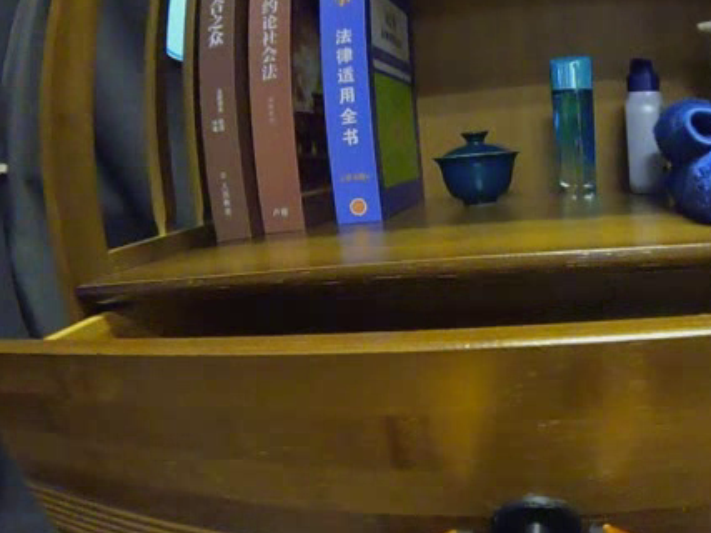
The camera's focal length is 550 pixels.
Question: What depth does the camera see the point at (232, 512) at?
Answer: Looks like 17.6 cm.

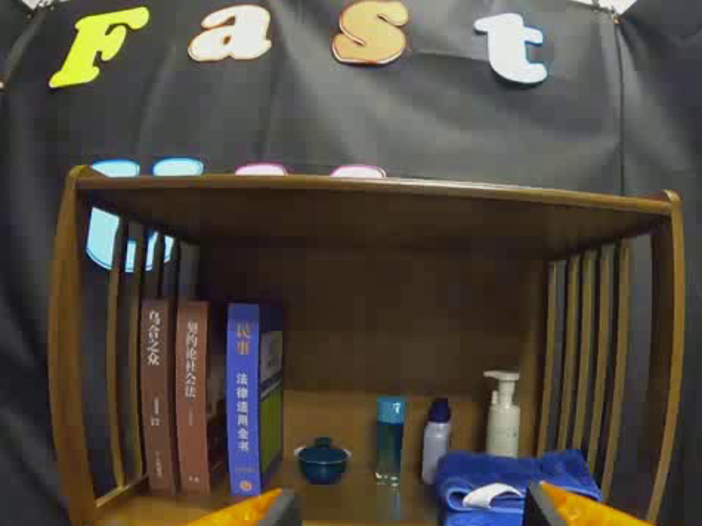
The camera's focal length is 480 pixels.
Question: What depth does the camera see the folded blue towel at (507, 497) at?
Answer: Looks like 38.9 cm.

